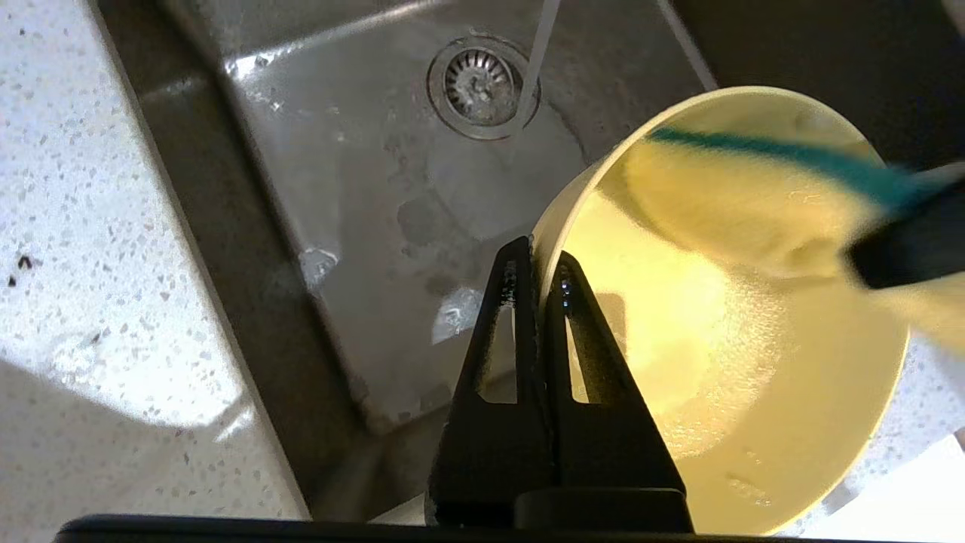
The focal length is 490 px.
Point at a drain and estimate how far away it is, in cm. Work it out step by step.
Location: (473, 84)
Edges: (427, 77), (520, 94)
Span in the image = sqrt((520 - 427)**2 + (94 - 77)**2) = 95 px
Physical span ~ 9.8 cm
Distance from the camera = focal length * physical span / span in the image = 490 * 9.8 / 95 = 50.5 cm
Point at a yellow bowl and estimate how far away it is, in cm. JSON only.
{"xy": [765, 359], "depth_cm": 18.0}
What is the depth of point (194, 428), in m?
0.212
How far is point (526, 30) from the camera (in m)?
0.526
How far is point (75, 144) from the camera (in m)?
0.227
